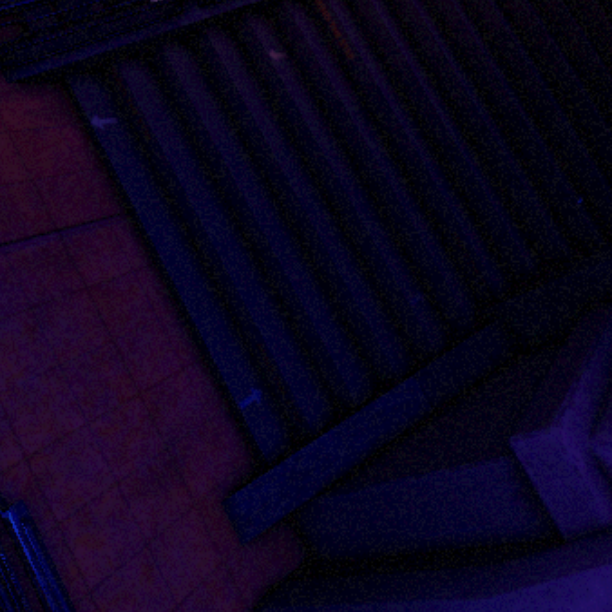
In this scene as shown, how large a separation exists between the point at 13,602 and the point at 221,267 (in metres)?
4.20

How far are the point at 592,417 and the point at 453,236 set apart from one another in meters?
4.11

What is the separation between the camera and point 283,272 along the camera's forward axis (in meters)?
8.05

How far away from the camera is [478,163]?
30.7 feet

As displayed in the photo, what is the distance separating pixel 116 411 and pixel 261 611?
273 cm

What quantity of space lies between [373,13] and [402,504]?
24.0ft

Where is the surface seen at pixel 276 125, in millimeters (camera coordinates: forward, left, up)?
(8475, 459, 2763)

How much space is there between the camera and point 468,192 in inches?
363

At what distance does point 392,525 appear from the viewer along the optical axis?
22.6ft

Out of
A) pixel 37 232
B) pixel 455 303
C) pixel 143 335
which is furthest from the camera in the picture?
pixel 455 303

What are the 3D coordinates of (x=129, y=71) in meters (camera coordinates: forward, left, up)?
(7.84, 2.53, 3.37)

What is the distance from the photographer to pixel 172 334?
24.7 ft

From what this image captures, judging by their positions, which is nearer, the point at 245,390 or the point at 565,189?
the point at 245,390

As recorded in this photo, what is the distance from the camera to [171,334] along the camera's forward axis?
750cm

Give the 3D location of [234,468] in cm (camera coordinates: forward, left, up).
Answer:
(750, 90, -194)

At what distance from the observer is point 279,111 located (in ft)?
28.2

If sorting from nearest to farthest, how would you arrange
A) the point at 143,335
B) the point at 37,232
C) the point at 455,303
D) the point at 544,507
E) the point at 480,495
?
1. the point at 544,507
2. the point at 480,495
3. the point at 37,232
4. the point at 143,335
5. the point at 455,303

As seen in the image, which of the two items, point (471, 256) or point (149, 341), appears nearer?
point (149, 341)

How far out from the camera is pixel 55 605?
15.0 ft

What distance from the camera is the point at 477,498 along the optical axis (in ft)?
19.9

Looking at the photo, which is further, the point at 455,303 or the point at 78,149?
the point at 455,303

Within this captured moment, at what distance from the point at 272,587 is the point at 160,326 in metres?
3.34

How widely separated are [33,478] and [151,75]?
218 inches
